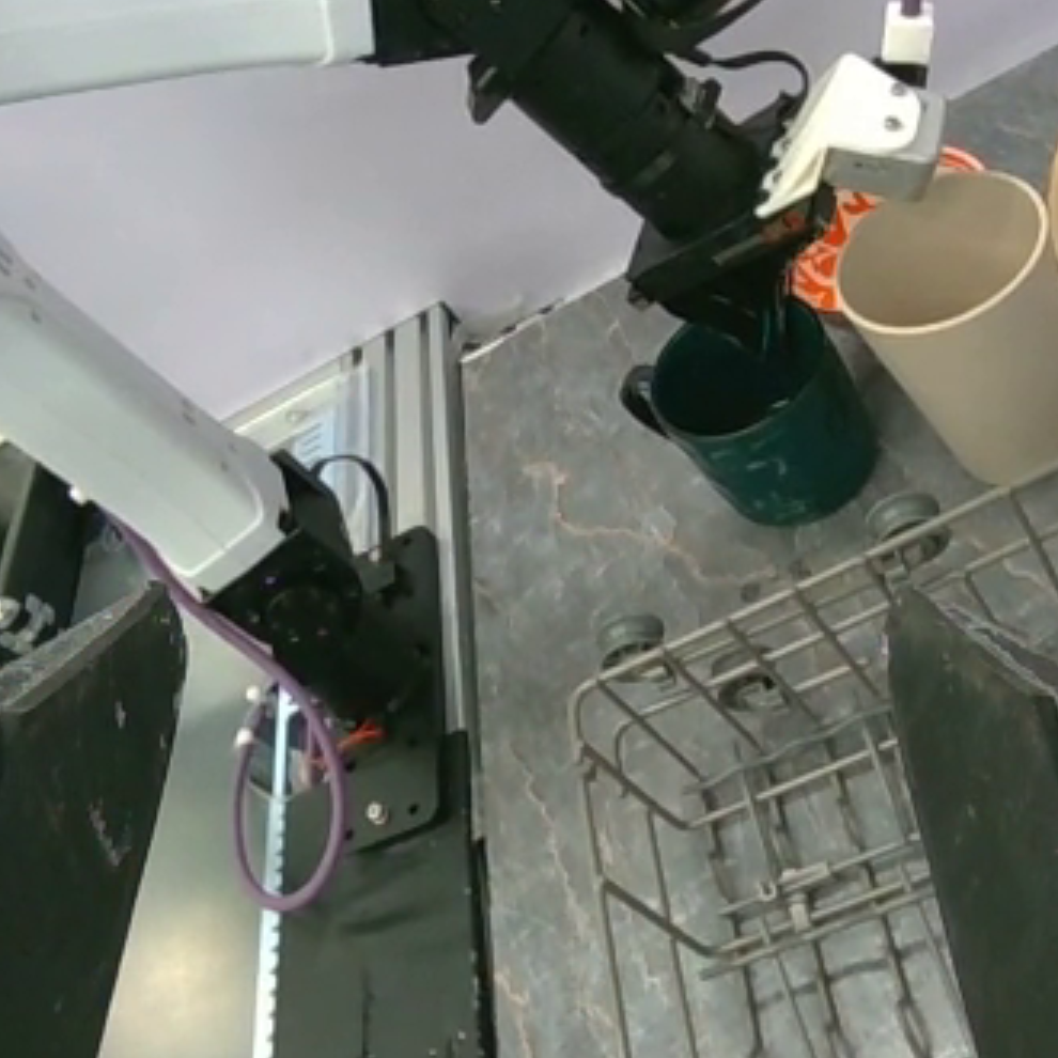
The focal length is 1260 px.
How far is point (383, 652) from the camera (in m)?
0.66
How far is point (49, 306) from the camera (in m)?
0.51
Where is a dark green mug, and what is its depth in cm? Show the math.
Pixel: (780, 434)
Edges: (688, 329), (855, 496)
Span in pixels = √((855 - 688)² + (496 - 329)²) = 236 px
Actual span ≈ 11.5 cm
Distance from the camera = focal length · actual span / span in pixels = 1260 · 11.5 / 236 = 61.4 cm
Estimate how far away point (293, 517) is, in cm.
59.4
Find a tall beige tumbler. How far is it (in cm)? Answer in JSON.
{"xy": [950, 274], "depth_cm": 55.2}
